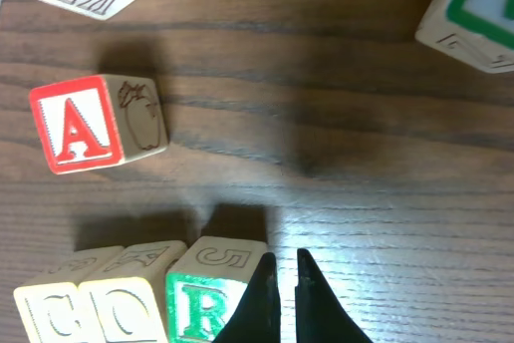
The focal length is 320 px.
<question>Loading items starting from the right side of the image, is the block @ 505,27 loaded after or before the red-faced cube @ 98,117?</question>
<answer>Before.</answer>
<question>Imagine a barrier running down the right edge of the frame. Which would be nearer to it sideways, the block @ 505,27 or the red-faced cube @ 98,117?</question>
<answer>The block.</answer>
